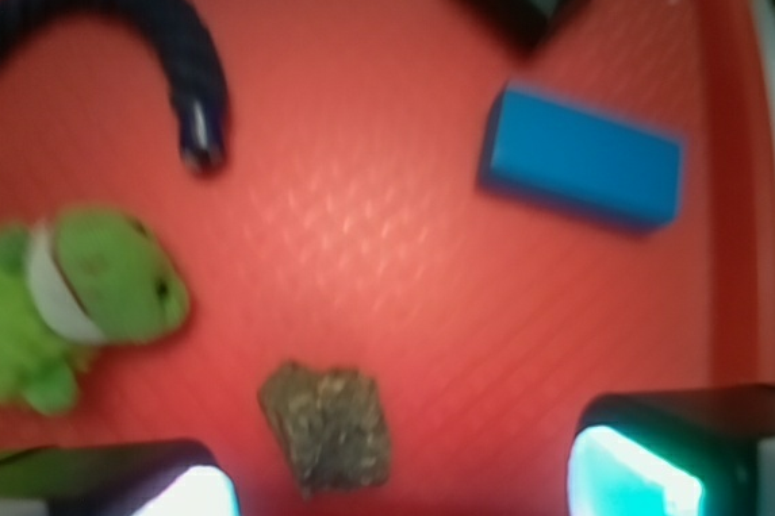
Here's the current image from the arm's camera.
Q1. To place a cup beside the blue block at 556,153 on the side away from the green plush toy, should it go left or right of the blue block at 556,153 in the image?
A1. right

Q2. Suppose a coordinate system puts the green plush toy at a lower x than the blue block at 556,153. Toward which image side, right or left, does x increase?
A2. right

